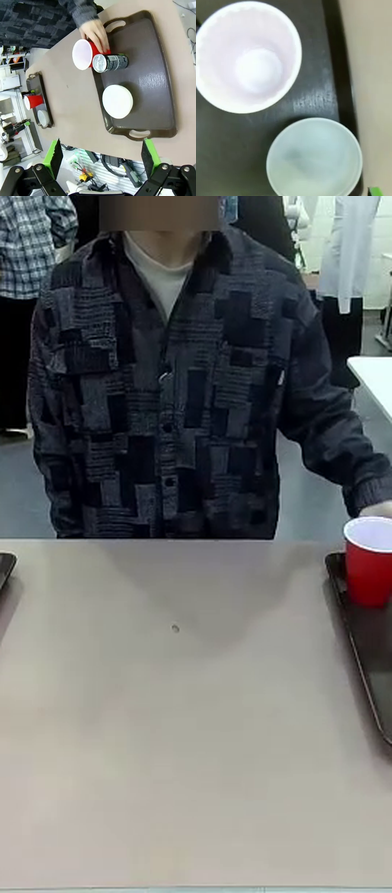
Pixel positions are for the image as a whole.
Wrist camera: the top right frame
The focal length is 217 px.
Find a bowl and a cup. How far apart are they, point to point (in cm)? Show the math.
Bowl: pixel (315, 163), depth ≈ 30.1 cm
Cup: pixel (245, 56), depth ≈ 27.5 cm
Gap across the image ≈ 17.4 cm
Depth gap = 30.1 − 27.5 = 2.6 cm
Total distance = √(gap across the image² + depth gap²) = √(17.4² + 2.6²) = 17.6 cm
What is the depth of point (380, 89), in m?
0.310
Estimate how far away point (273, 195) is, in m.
0.313
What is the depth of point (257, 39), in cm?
25.0
